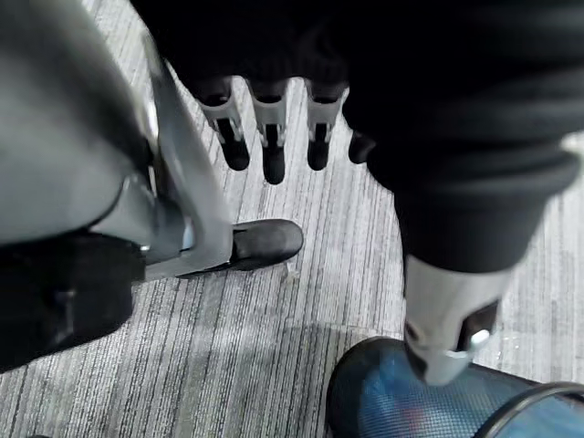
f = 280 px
Seen from the camera, the surface at [192, 363] lies at a depth of 0.375 m.
The surface at [457, 326] lies at roughly 0.067 m from the camera.
Straight-line distance, the surface at [517, 328] to the surface at [192, 363]: 0.552 m.
A straight line from the surface at [298, 73] to the surface at [520, 324] would be 0.619 m long.
The surface at [520, 324] is at a depth of 0.500 m.
Of the two, the surface at [517, 328] and the surface at [298, 73], the one nearest the camera is the surface at [298, 73].
The surface at [550, 264] is at a depth of 0.539 m.
